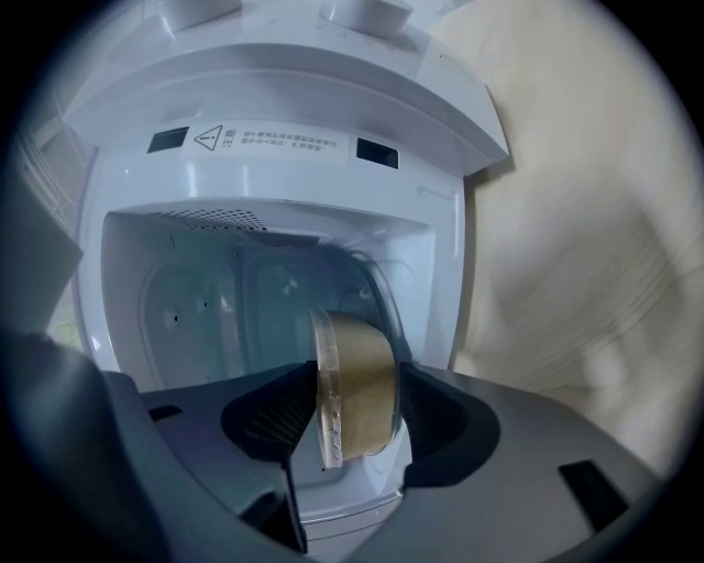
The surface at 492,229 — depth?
Its depth is about 9.3 cm.
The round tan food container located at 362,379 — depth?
Its depth is about 8.7 cm.
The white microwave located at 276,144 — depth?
Its depth is about 5.4 cm.
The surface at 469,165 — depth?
Its depth is about 8.0 cm.
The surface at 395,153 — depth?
Its depth is about 7.3 cm.
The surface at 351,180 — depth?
Its depth is about 6.8 cm.
